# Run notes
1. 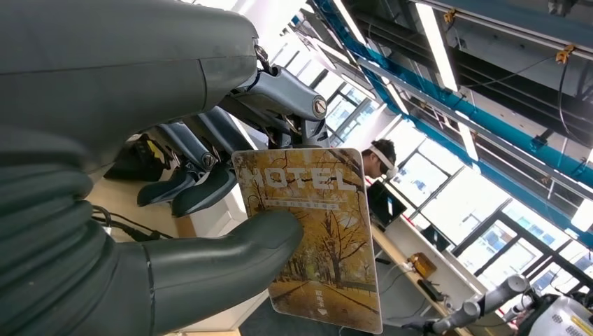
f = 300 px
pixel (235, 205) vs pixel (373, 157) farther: pixel (373, 157)
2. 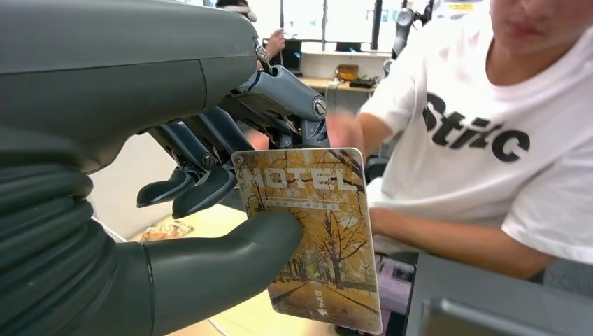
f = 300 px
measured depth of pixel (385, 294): 393 mm
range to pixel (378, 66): 2533 mm
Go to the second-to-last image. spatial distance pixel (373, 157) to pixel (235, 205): 1600 mm
